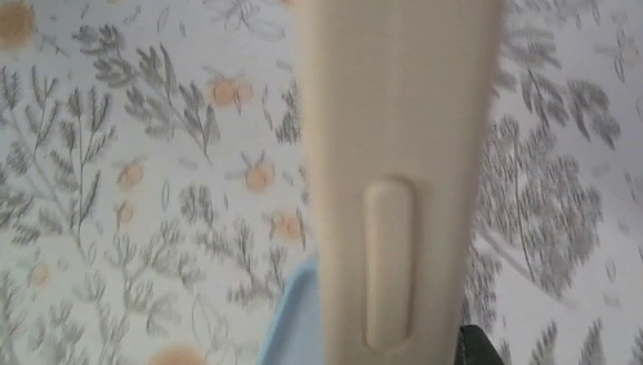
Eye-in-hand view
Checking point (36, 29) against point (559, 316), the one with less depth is point (559, 316).
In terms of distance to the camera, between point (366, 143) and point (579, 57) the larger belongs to point (579, 57).
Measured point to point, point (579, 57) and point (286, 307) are 17.0 cm apart.
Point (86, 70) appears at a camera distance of 31.0 cm.
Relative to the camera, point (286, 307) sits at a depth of 25.5 cm.
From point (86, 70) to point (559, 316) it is 26.4 cm.
